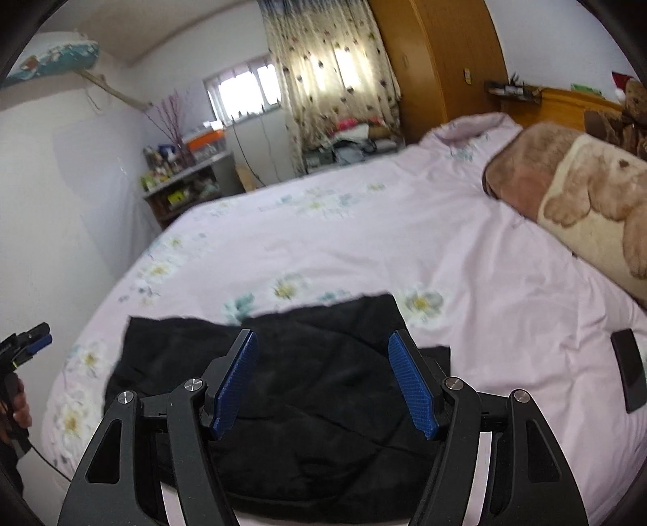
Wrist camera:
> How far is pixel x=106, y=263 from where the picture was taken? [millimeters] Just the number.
1147
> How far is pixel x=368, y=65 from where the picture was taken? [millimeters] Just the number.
1330
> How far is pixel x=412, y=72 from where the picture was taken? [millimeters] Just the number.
1078
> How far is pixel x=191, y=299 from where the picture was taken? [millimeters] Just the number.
565
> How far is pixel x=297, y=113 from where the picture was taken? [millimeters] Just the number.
1554
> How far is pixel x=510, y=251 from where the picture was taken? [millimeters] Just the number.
393
